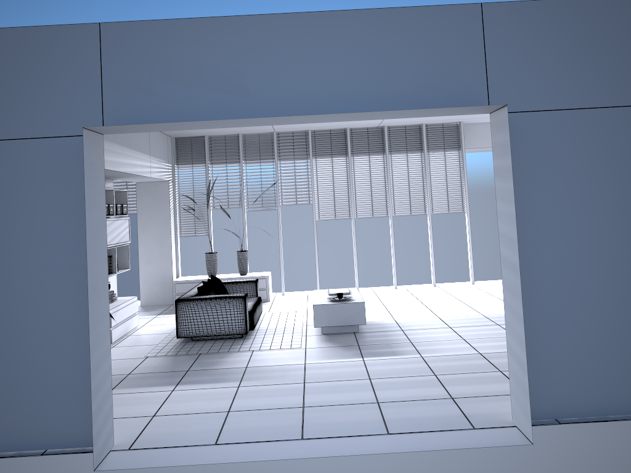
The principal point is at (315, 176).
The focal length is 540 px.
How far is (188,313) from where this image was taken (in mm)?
6744

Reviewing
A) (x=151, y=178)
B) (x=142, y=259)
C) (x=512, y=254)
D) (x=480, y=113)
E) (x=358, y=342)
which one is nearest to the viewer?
(x=512, y=254)

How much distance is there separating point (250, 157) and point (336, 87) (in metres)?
6.66

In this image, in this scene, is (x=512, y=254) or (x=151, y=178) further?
(x=151, y=178)

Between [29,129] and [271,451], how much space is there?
9.31 ft

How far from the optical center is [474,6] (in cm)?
404

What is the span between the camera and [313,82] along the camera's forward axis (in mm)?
4000

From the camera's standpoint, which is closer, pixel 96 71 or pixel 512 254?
pixel 512 254

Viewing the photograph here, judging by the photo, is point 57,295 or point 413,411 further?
point 413,411

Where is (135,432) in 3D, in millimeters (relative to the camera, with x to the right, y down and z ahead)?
(-1342, 1917, 4057)

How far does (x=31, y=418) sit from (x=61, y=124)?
211 cm

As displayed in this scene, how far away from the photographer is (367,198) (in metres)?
10.3

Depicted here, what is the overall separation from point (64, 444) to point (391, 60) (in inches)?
142

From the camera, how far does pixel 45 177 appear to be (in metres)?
3.95

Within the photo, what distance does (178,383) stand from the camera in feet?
17.0

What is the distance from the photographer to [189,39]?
13.2 ft

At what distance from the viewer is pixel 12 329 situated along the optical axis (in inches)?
153

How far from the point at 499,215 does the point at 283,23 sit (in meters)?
2.11

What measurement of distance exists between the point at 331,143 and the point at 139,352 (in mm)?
5310

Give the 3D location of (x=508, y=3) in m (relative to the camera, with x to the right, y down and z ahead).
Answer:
(1.44, -1.29, 4.04)

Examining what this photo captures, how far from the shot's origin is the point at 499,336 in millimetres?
6246

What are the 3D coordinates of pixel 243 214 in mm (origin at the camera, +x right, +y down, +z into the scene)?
(-1337, 706, 10115)

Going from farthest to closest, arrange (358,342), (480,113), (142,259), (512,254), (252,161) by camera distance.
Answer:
(252,161) → (142,259) → (358,342) → (480,113) → (512,254)
